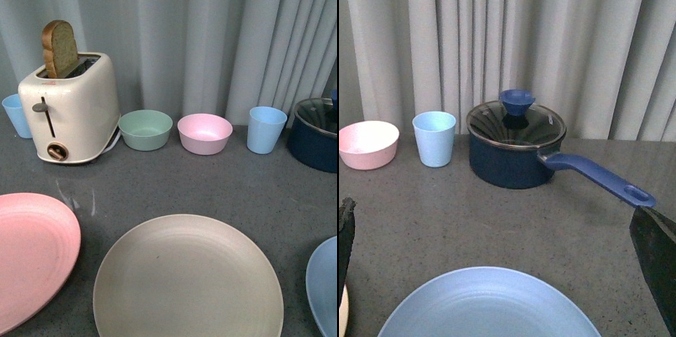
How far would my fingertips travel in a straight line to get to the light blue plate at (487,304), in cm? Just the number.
30.7
